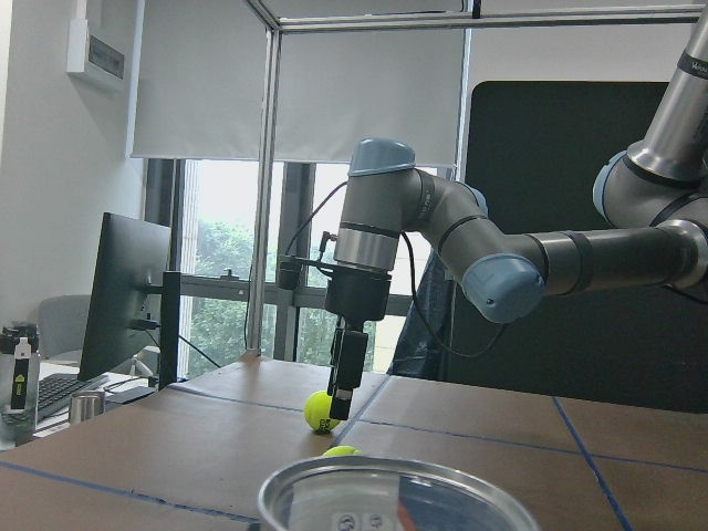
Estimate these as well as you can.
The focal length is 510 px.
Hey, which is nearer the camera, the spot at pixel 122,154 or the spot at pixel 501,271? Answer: the spot at pixel 501,271
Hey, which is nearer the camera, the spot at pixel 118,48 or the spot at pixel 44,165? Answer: the spot at pixel 44,165
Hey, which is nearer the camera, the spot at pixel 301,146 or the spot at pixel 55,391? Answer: the spot at pixel 55,391
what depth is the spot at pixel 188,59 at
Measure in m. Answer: roughly 2.74 m
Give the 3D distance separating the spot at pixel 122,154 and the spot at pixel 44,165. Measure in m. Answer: roughly 0.52 m
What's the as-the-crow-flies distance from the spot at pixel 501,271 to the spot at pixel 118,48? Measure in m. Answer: roughly 2.71 m
